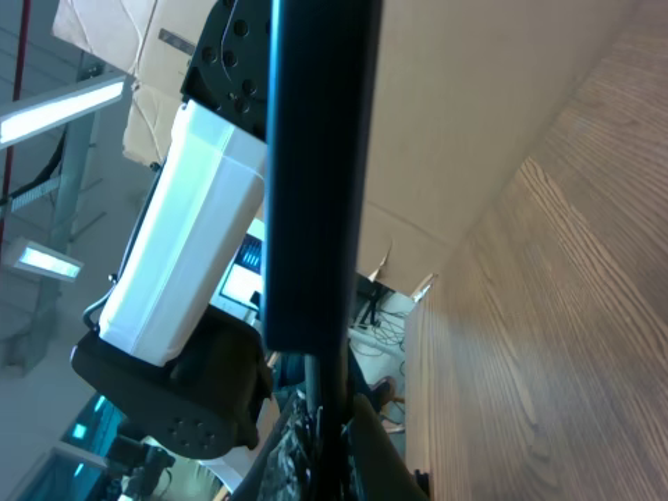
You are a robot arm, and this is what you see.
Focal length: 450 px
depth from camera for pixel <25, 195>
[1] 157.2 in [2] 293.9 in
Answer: 1
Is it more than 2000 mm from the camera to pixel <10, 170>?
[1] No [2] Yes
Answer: 2
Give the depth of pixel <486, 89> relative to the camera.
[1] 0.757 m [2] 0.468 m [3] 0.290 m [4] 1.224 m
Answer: 1
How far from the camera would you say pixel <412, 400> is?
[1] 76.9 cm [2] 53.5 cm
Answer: 1
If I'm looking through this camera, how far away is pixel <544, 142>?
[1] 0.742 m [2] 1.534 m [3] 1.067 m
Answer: 1
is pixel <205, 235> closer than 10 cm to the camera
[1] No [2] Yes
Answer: 1
